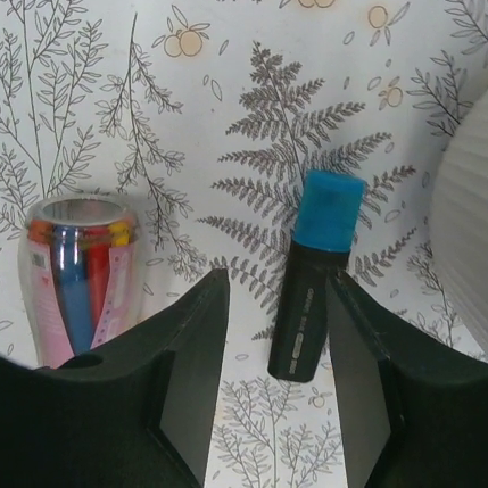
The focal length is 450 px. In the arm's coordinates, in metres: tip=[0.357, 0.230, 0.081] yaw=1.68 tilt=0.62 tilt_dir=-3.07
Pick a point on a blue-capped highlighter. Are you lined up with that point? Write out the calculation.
Blue-capped highlighter: at (322, 238)
Where the gripper would land if lowered straight down: (275, 226)
Offset right in the image ~ 0.020 m
Offset up in the image ~ 0.000 m
Image right, in the arm's axes = (cos(yaw), sin(yaw)) = (cos(1.68), sin(1.68)) = (-0.109, 0.994)
Image up, in the arm's axes = (-sin(yaw), cos(yaw)) = (-0.994, -0.109)
Move = offset right * image right + offset up * image up = 0.020 * (-0.109, 0.994) + 0.000 * (-0.994, -0.109) = (-0.002, 0.020) m
New position = tip + move = (0.357, 0.230) + (-0.002, 0.020) = (0.355, 0.250) m
Distance to move = sqrt((-0.002)**2 + 0.020**2) = 0.02010 m
Lined up (within 0.02 m)? 0.02010 >= 0.02, so no
